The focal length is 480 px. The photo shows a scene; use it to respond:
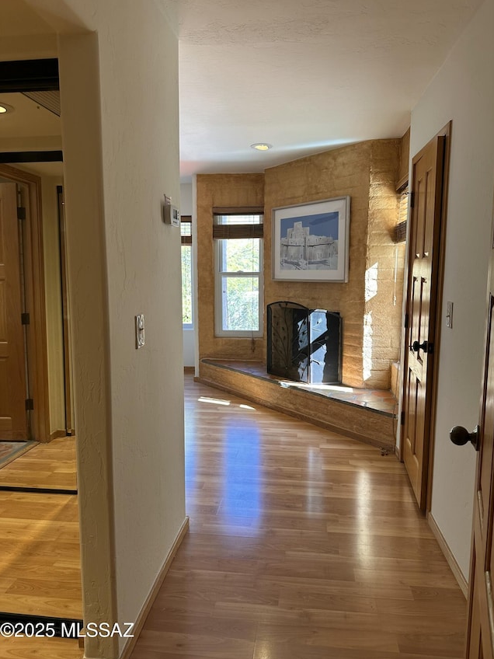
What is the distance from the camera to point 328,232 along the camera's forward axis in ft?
15.1

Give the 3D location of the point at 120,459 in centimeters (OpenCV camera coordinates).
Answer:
(-44, 45, 165)

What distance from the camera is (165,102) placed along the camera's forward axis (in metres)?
2.14

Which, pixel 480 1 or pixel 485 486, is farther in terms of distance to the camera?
pixel 480 1

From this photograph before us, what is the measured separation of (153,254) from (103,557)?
3.77ft

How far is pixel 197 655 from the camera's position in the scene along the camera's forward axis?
70.1 inches

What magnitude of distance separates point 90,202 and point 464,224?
1684 mm

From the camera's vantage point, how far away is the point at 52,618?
1.92 meters

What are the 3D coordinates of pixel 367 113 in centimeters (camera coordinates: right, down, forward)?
(86, -155, 342)

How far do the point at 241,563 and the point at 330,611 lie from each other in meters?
0.50

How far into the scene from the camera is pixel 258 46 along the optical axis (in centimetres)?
239

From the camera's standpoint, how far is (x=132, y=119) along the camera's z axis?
1.73m

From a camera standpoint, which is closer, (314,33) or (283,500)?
(314,33)

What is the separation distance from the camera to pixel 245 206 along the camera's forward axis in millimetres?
5639

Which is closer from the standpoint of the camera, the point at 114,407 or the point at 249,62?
the point at 114,407

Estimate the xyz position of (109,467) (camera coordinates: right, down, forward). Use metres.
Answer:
(-0.45, 0.45, 1.57)

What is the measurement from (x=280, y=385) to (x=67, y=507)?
247 centimetres

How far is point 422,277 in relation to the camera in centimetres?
289

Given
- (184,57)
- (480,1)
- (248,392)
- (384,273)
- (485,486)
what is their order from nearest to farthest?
(485,486)
(480,1)
(184,57)
(384,273)
(248,392)

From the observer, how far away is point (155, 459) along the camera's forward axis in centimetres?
208

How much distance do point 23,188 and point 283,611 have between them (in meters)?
3.12

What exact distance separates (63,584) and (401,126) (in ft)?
12.3

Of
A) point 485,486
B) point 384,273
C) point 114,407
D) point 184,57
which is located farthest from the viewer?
point 384,273
